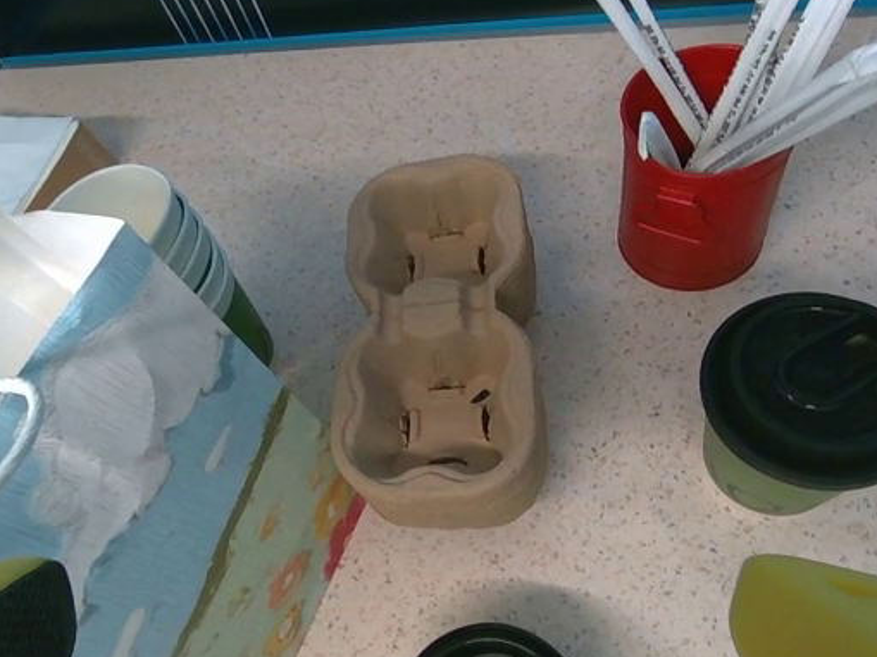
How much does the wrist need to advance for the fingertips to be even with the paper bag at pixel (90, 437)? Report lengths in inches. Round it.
4 in

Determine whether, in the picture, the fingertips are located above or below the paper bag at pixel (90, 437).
below

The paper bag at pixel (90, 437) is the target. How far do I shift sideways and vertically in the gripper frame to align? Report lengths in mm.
96 mm to the left / 50 mm down

